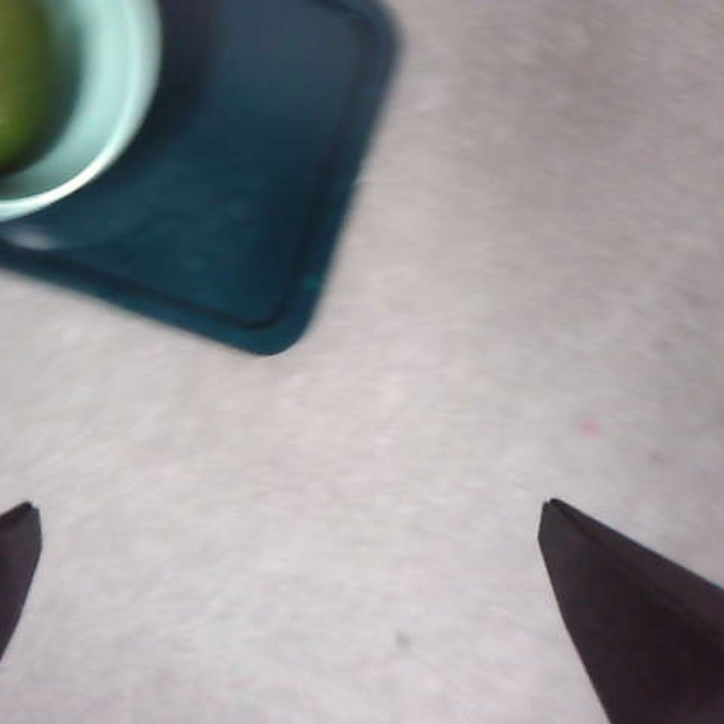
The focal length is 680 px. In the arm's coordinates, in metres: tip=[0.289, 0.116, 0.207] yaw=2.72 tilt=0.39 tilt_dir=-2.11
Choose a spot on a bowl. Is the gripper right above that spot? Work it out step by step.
Bowl: pixel (104, 38)
Spot straight below the gripper: (268, 429)
Error right in the picture ≈ -0.064 m
Error up in the picture ≈ 0.148 m
Picture right, in the arm's axes = (cos(yaw), sin(yaw)) = (cos(2.72), sin(2.72)) = (-0.912, 0.409)
Picture up, in the arm's axes = (-sin(yaw), cos(yaw)) = (-0.409, -0.912)
Move = error right × picture right + error up × picture up = -0.064 × (-0.912, 0.409) + 0.148 × (-0.409, -0.912) = (-0.002, -0.161) m
Target = tip + move = (0.289, 0.116) + (-0.002, -0.161) = (0.287, -0.045) m
Length of the move = √((-0.002)² + (-0.161)²) = 0.161 m
Lined up (within 0.02 m)? 0.161 ≥ 0.02, so no
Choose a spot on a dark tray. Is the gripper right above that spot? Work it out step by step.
Dark tray: pixel (205, 234)
Spot straight below the gripper: (268, 429)
Error right in the picture ≈ -0.029 m
Error up in the picture ≈ 0.086 m
Picture right, in the arm's axes = (cos(yaw), sin(yaw)) = (cos(2.72), sin(2.72)) = (-0.912, 0.409)
Picture up, in the arm's axes = (-sin(yaw), cos(yaw)) = (-0.409, -0.912)
Move = error right × picture right + error up × picture up = -0.029 × (-0.912, 0.409) + 0.086 × (-0.409, -0.912) = (-0.009, -0.090) m
Target = tip + move = (0.289, 0.116) + (-0.009, -0.090) = (0.280, 0.026) m
Length of the move = √((-0.009)² + (-0.090)²) = 0.090 m
Lined up (within 0.02 m)? 0.090 ≥ 0.02, so no
